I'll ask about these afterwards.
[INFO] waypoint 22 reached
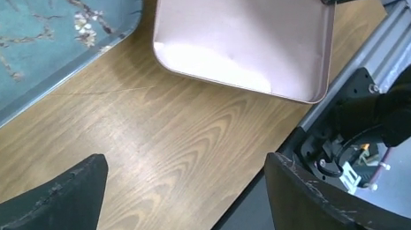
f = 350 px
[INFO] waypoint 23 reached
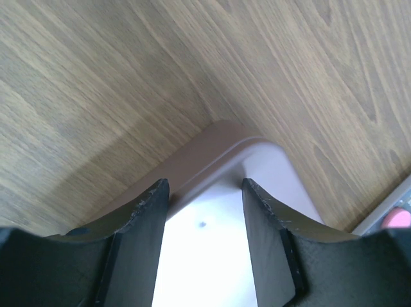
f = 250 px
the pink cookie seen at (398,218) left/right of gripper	right
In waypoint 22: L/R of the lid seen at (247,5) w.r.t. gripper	right
